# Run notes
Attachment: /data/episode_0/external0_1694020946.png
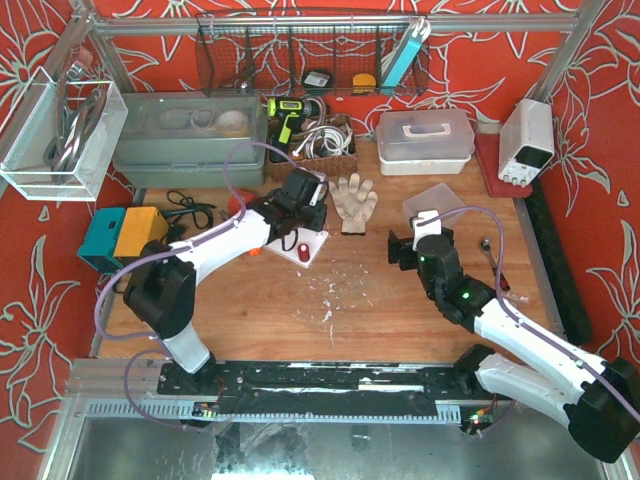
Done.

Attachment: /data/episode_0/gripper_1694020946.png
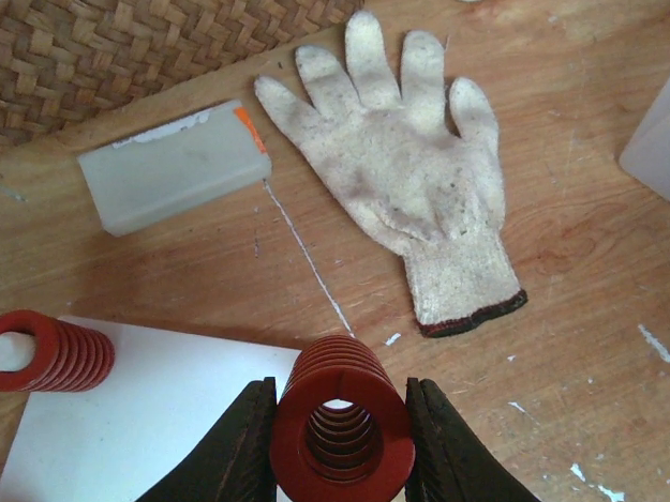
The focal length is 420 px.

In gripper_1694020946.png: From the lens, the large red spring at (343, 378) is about 8.3 centimetres away.
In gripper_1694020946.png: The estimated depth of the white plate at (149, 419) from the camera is 19.7 centimetres.
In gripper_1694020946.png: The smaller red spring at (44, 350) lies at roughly 15.5 centimetres from the camera.
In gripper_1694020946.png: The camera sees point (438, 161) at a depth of 24.3 centimetres.
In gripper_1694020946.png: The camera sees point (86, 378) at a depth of 18.6 centimetres.
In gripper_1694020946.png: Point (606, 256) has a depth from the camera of 25.7 centimetres.
